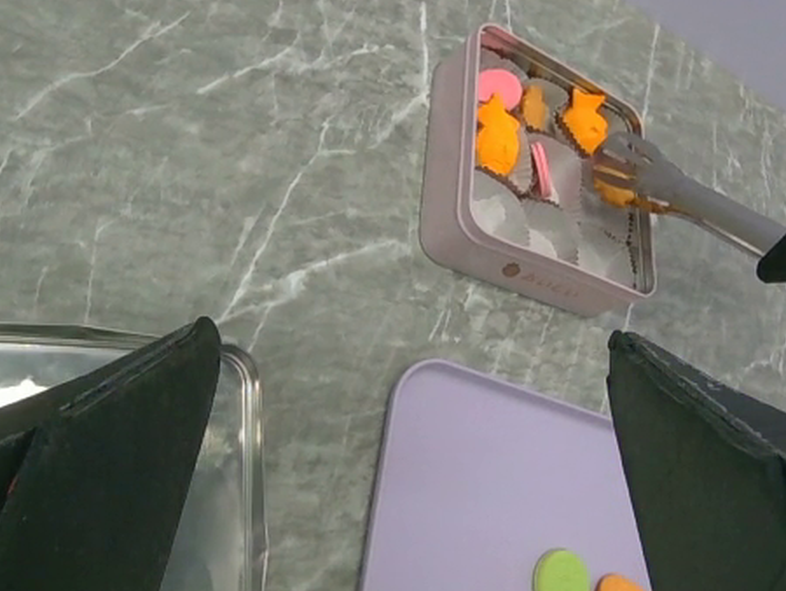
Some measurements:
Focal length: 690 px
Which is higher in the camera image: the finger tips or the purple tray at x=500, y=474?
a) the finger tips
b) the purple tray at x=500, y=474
a) the finger tips
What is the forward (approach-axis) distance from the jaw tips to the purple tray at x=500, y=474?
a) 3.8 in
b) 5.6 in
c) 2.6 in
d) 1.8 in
a) 3.8 in
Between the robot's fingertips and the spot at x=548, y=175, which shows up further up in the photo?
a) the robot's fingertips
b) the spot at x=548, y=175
b) the spot at x=548, y=175
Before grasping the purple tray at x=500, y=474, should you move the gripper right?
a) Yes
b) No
a) Yes
